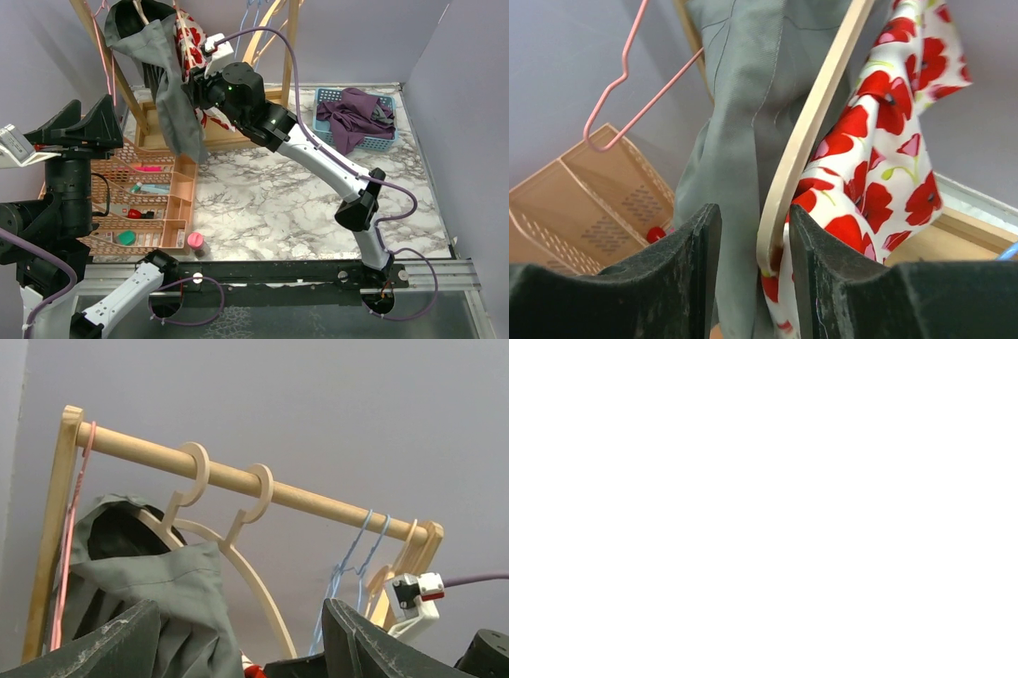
**Question:** After a 6 cm push forward along its pointing axis, is the end effector still shy of the grey garment at (172, 637)?
**Answer:** yes

**Question:** Looking down from my wrist, is the wooden rail at (236, 479) off to my left?
**Answer:** yes

**Question:** Sideways distance, fingertips to the grey garment at (172, 637)?
**Answer:** left 9.1 cm

**Question:** Is the gripper going to be short of the wooden rail at (236, 479) even after moving 76 cm in the direction it points?
**Answer:** no

